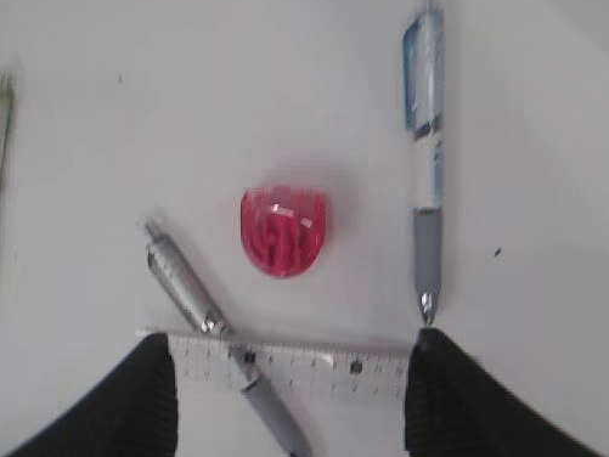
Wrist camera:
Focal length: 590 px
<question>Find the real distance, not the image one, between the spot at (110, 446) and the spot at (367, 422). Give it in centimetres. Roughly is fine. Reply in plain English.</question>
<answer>The straight-line distance between the spot at (110, 446) and the spot at (367, 422) is 23 cm.</answer>
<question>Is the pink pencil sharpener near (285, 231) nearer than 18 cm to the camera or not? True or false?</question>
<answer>false</answer>
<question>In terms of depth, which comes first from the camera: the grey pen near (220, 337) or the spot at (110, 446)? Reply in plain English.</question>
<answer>In the comparison between the grey pen near (220, 337) and the spot at (110, 446), the closer to the camera is the spot at (110, 446).</answer>
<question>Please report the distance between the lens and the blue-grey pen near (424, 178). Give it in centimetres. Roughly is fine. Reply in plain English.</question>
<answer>The blue-grey pen near (424, 178) sits 25 cm from the camera.</answer>
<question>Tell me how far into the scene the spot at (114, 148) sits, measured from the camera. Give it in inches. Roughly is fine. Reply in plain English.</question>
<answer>Looking through the camera, the spot at (114, 148) is about 11 in away.</answer>
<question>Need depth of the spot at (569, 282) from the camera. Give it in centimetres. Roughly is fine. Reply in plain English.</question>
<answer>The range from the camera to the spot at (569, 282) is 26 cm.</answer>
